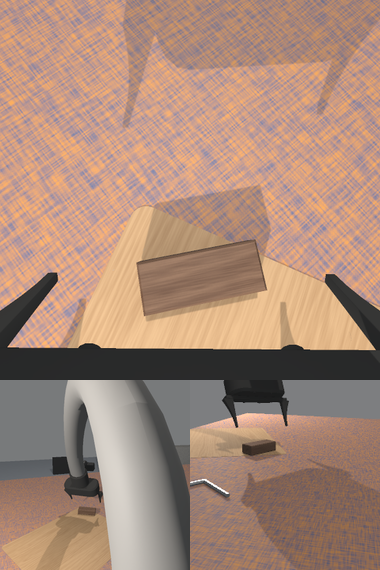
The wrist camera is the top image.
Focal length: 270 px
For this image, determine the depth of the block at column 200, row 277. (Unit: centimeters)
About 13.2 centimeters from the camera.
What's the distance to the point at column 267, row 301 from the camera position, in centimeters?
The depth is 14.9 centimeters.
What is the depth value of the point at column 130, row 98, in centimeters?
I'd estimate 17.0 centimeters.
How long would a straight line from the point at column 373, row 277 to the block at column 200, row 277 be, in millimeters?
About 102 millimeters.
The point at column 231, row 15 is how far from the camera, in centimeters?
That's 18.6 centimeters.
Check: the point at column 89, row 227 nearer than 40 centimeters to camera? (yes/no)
yes
